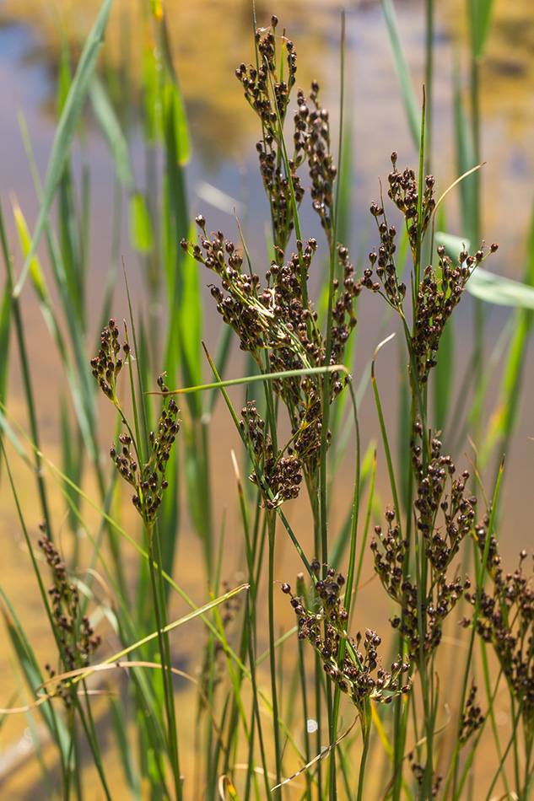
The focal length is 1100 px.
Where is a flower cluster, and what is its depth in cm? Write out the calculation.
Position in the image: (283, 324)
Endpoints: (202, 217), (315, 465)
Size in pixels = sqrt((315 - 202)^2 + (465 - 217)^2) = 273 px
Real size ≈ 6.5 cm
Depth = focal length * real size / size in pixels = 1100 * 6.5 / 273 = 26.2 cm
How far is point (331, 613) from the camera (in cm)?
25.6
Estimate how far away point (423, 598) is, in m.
0.282
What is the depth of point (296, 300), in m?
0.267
